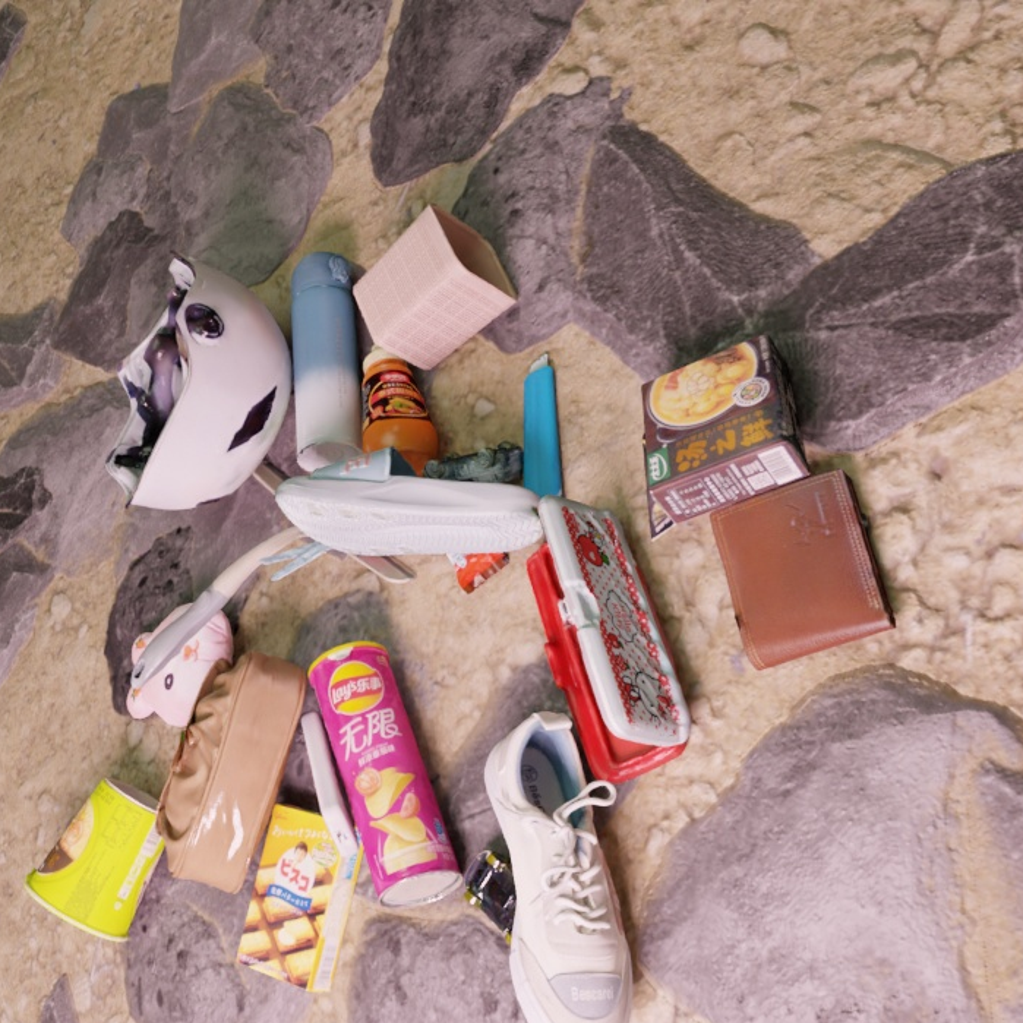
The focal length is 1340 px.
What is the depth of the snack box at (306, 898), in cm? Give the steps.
Edges: (321, 816), (280, 981)
Real span ≈ 14.4 cm
Span in the image = √((321 - 280)² + (981 - 816)²) = 170 px
Depth = focal length · real span / span in the image = 1340 · 14.4 / 170 = 113.5 cm
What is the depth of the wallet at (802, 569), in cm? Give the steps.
Edges: (774, 489), (823, 649)
Real span ≈ 11.6 cm
Span in the image = √((823 - 774)² + (649 - 489)²) = 167 px
Depth = focal length · real span / span in the image = 1340 · 11.6 / 167 = 93.1 cm
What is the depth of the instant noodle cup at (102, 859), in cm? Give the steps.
Edges: (125, 786), (70, 924)
Real span ≈ 13.9 cm
Span in the image = √((125 - 70)² + (924 - 786)²) = 149 px
Depth = focal length · real span / span in the image = 1340 · 13.9 / 149 = 125.0 cm
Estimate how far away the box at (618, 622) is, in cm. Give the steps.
Edges: (552, 496), (649, 771)
Real span ≈ 21.4 cm
Span in the image = √((649 - 552)² + (771 - 496)²) = 292 px
Depth = focal length · real span / span in the image = 1340 · 21.4 / 292 = 98.2 cm
